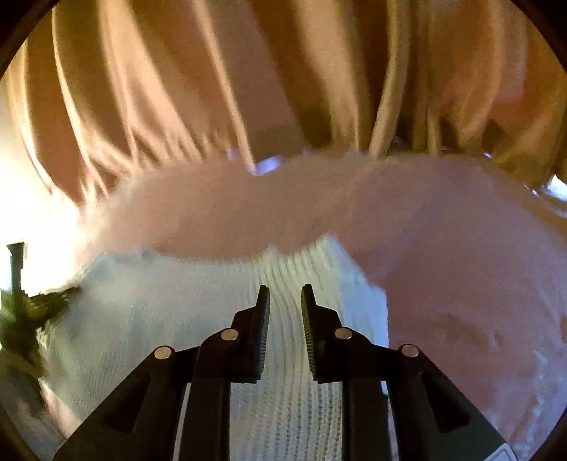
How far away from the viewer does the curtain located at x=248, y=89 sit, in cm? 27.2
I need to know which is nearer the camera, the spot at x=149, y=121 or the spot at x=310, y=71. spot at x=310, y=71
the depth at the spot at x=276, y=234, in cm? 29.1
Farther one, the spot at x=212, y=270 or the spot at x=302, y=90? spot at x=302, y=90
